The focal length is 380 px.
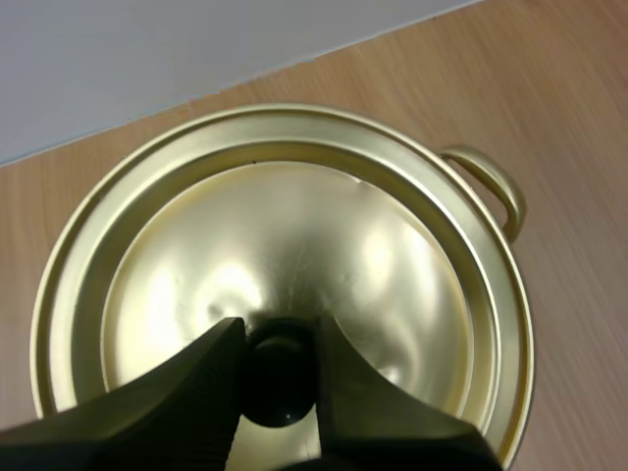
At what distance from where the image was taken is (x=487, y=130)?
25.5 cm

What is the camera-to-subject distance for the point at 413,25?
0.277 meters

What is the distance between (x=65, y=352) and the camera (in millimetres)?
140

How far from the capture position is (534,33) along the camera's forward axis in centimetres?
26.6

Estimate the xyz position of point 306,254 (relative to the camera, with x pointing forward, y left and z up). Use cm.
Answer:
(14.9, 0.6, -0.8)

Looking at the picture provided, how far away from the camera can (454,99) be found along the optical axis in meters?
0.261

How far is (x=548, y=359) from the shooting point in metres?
0.220

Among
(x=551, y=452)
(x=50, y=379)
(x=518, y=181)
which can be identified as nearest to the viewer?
(x=50, y=379)

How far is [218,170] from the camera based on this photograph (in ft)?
0.497

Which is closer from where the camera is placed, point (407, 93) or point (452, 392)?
point (452, 392)

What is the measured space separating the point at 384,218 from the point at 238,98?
0.182 metres

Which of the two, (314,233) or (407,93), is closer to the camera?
(314,233)

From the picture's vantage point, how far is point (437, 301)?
14.6cm

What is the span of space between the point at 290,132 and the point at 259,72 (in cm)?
16.1

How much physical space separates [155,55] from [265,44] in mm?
80

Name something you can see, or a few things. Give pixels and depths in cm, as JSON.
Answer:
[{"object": "gold lid", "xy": [295, 236], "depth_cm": 15.0}]

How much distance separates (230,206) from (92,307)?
6.5 centimetres

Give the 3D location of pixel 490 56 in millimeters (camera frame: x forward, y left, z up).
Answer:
(266, -119, 125)
